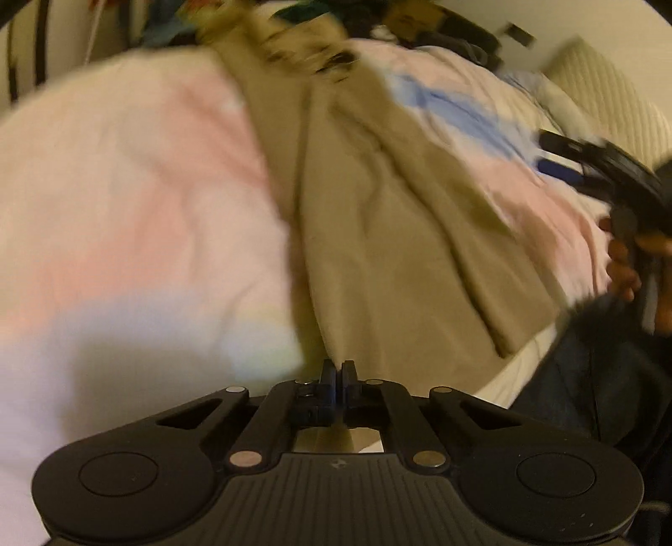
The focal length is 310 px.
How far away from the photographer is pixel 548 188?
453 millimetres

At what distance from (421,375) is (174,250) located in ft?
0.609

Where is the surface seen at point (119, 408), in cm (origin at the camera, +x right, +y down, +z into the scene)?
(-12.1, 6.3, 13.3)

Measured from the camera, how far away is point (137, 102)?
0.233 meters

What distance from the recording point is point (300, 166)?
0.813ft

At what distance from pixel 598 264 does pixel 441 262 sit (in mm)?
355

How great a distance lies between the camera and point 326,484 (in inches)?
2.09

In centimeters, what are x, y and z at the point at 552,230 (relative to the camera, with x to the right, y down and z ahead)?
(31.7, -9.5, 38.0)

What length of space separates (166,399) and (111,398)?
0.034 meters

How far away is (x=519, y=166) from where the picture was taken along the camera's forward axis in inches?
17.76

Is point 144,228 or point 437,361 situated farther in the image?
point 437,361

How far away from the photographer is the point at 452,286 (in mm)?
251

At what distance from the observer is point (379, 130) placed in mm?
306

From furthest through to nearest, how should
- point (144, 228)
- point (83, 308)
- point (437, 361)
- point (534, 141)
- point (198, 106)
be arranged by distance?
point (534, 141)
point (198, 106)
point (437, 361)
point (144, 228)
point (83, 308)

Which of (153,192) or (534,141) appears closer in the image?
(153,192)

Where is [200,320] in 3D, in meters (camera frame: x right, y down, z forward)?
(-0.082, 0.015, 0.172)

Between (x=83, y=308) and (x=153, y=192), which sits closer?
(x=83, y=308)

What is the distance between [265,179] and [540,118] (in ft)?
3.135

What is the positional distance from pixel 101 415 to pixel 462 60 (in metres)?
0.959

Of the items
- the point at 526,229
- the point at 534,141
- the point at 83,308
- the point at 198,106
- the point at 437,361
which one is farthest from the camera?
the point at 534,141

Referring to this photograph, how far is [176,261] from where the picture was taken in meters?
0.181

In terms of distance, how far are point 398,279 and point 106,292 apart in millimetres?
205

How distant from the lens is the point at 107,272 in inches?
6.35
